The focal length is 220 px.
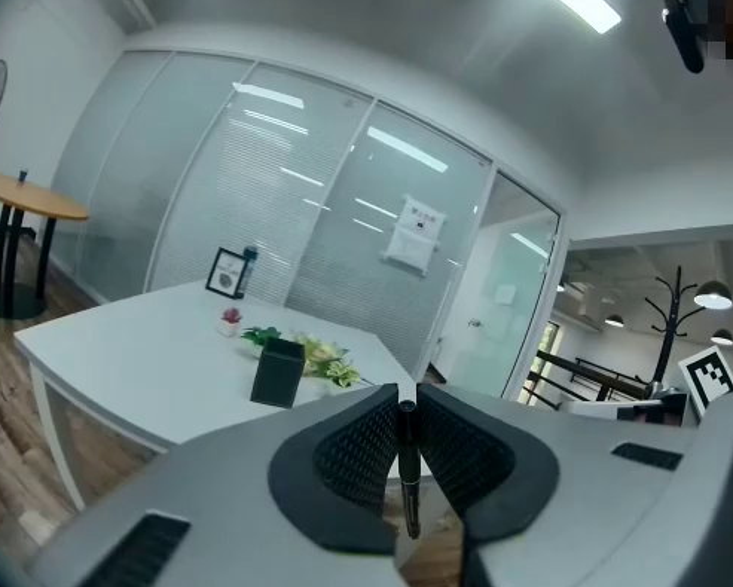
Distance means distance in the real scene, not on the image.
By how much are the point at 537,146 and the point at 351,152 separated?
1.815 m

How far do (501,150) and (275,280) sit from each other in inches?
83.66

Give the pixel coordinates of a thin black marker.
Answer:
(409,462)

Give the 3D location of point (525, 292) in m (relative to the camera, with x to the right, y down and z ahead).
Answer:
(1.482, 0.010, 1.784)

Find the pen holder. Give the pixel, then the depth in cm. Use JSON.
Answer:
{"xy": [278, 373], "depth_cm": 44.1}

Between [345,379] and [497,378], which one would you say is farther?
[497,378]

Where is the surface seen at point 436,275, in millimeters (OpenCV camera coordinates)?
(508, -128, 1580)

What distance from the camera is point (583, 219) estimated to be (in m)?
1.508

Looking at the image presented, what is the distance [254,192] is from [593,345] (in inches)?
255.70

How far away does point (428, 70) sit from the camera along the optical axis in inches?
54.97

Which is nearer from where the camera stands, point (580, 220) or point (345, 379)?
point (345, 379)

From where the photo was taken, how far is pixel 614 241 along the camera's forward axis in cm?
118.9

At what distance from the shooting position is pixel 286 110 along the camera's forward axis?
138.0cm

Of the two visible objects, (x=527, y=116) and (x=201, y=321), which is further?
(x=527, y=116)

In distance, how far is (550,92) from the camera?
131.7 cm

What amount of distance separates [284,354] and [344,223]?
46.39 inches

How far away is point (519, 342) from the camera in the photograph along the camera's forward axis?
1.740 m

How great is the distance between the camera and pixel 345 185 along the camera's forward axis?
4.837 feet

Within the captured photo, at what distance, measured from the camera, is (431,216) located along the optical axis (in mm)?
1528
